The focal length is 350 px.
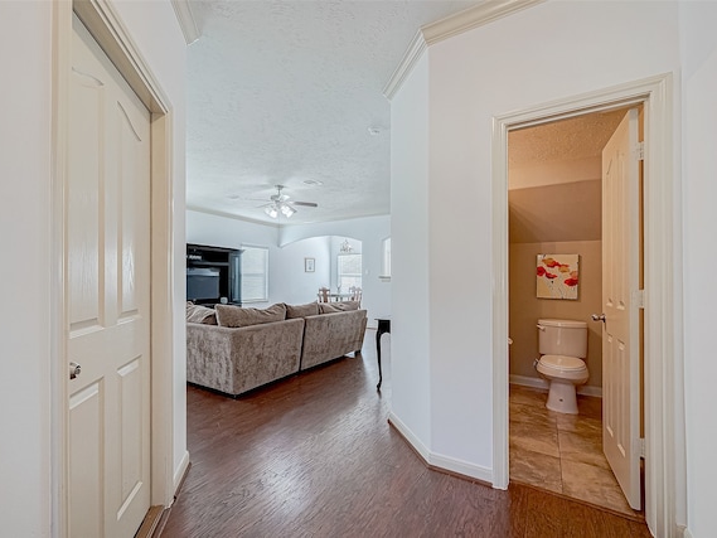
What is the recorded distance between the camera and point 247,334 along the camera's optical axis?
10.7 ft

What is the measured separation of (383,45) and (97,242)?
2006 millimetres

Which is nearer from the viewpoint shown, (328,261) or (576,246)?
(576,246)

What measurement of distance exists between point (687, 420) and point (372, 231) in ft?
21.4

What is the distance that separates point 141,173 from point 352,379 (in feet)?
9.94

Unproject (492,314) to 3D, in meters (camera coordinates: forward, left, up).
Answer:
(1.95, -0.72, -0.25)

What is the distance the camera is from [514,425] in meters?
2.78

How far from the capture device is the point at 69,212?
1.00 m

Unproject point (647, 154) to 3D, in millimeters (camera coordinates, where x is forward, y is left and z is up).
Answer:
(1675, -1322, 527)

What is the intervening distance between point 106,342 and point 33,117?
0.79 meters

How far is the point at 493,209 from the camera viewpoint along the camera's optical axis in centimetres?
194

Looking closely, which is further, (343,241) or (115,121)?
(343,241)

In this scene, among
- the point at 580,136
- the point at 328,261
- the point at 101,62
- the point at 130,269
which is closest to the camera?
the point at 101,62

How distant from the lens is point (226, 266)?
23.8 feet

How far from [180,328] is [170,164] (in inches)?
34.1

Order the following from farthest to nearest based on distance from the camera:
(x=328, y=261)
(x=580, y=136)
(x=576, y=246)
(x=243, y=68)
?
(x=328, y=261), (x=576, y=246), (x=580, y=136), (x=243, y=68)

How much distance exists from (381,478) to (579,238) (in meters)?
2.88

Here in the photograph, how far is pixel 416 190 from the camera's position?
235 cm

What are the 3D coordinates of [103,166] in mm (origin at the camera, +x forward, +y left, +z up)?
(1207, 904, 361)

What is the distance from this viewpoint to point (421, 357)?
228 cm

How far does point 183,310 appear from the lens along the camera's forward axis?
1951 mm

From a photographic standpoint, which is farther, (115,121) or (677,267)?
(677,267)

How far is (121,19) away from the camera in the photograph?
3.75 ft
